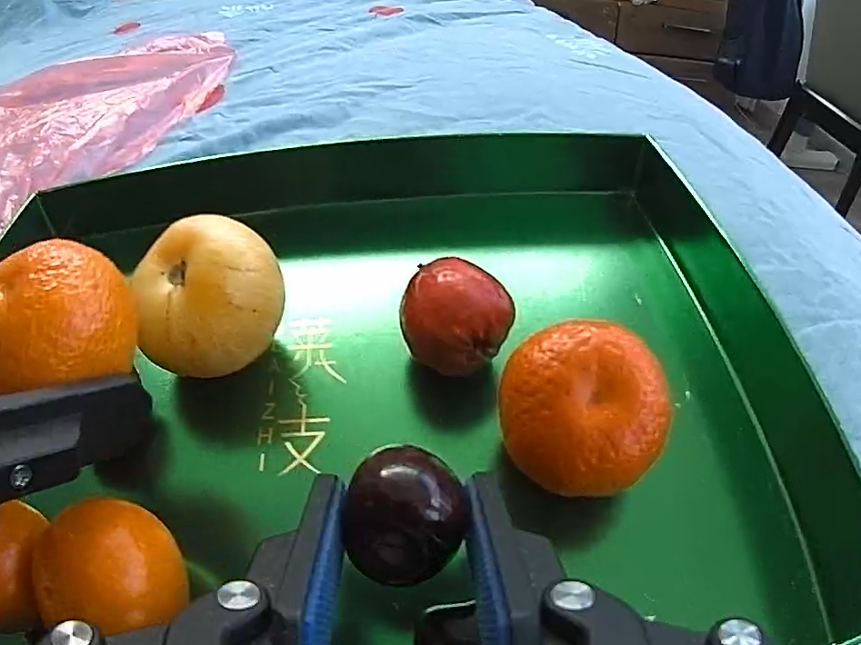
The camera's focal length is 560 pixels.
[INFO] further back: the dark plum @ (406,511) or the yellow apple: yellow apple
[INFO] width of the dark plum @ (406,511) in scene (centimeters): 2.5
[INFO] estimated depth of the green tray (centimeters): 13.3
